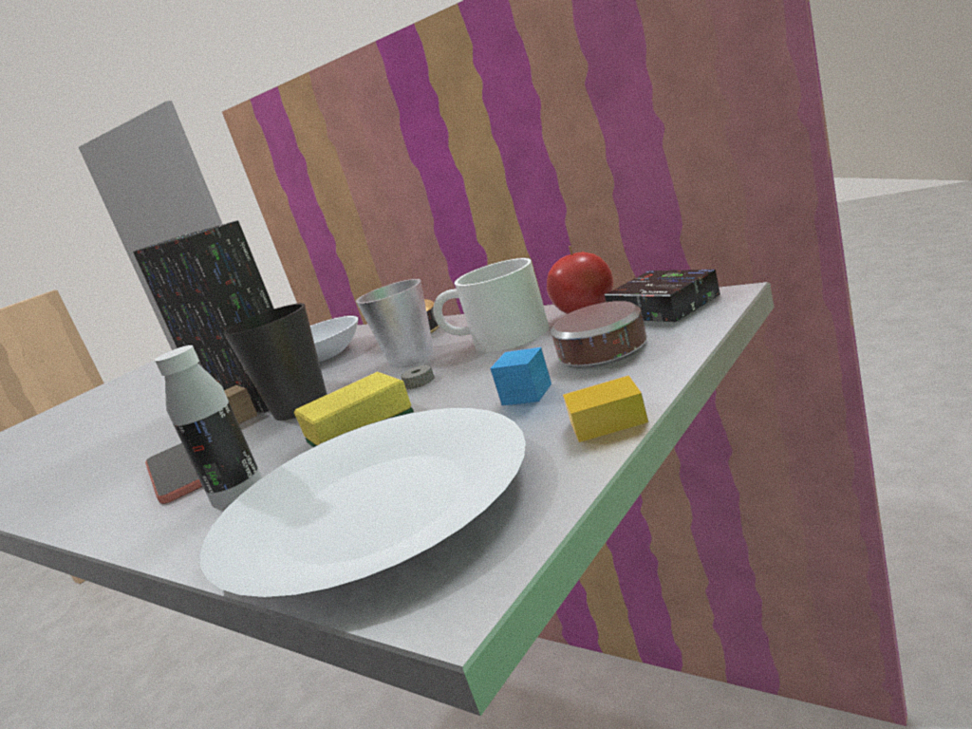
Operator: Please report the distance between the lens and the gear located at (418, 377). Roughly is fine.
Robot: 73 cm
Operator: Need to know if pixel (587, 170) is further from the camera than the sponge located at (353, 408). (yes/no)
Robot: yes
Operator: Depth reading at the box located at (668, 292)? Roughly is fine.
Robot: 69 cm
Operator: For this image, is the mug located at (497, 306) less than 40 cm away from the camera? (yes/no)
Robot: no
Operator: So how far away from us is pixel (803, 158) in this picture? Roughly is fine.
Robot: 91 cm
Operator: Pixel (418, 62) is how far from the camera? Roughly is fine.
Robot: 116 cm
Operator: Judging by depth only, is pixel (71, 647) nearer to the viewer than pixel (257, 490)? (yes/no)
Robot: no
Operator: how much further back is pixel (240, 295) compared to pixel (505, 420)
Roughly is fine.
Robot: 25 cm
